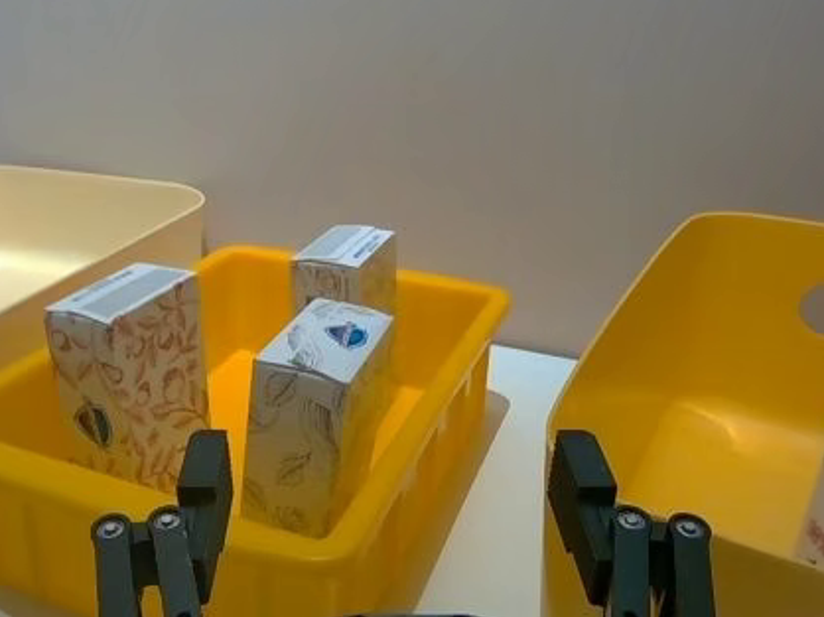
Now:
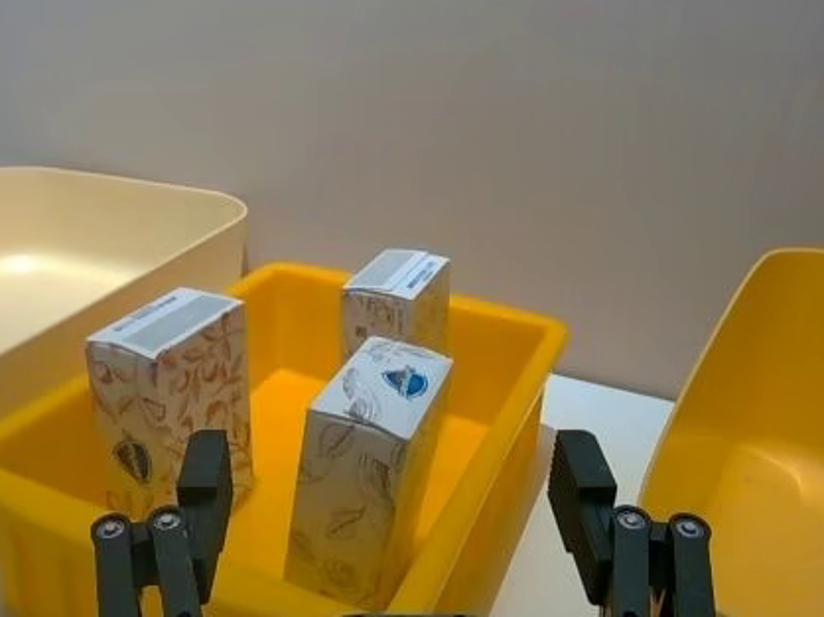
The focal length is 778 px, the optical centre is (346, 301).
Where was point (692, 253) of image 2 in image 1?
[628, 222]
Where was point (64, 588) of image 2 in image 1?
[29, 543]
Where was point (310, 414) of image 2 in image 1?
[256, 365]
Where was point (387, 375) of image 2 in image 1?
[329, 330]
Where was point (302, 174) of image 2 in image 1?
[257, 161]
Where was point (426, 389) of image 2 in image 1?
[366, 341]
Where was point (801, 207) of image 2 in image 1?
[725, 175]
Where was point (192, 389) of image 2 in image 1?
[148, 355]
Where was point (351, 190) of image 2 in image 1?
[305, 174]
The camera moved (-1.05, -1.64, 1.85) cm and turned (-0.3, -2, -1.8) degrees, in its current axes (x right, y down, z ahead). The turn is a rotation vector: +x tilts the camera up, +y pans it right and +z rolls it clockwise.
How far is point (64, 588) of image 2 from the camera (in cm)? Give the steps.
Same point in image 1: (29, 543)
Lens distortion: small
Corrected for the turn = (29, 543) rotated by (0.3, 2, 1.8) degrees = (53, 526)
Shift in y = 526 - 588 = -62 px
Pixels from centre = 526 - 301 = 225 px
Depth = (focal length × move down - pixels from centre × move ahead) / shift = (778 × (-1.64) - 225 × 1.85) / (-62) = (-1275.92 - 416.25) / (-62) = -1692.17 / (-62) = 27.3 cm
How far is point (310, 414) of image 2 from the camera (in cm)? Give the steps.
Same point in image 1: (256, 365)
Lens distortion: small
Corrected for the turn = (256, 365) rotated by (0.3, 2, 1.8) degrees = (282, 358)
Shift in y = 358 - 414 = -56 px
Pixels from centre = 358 - 301 = 57 px
Depth = (focal length × move down - pixels from centre × move ahead) / shift = (778 × (-1.64) - 57 × 1.85) / (-56) = (-1275.92 - 105.45) / (-56) = -1381.37 / (-56) = 24.7 cm
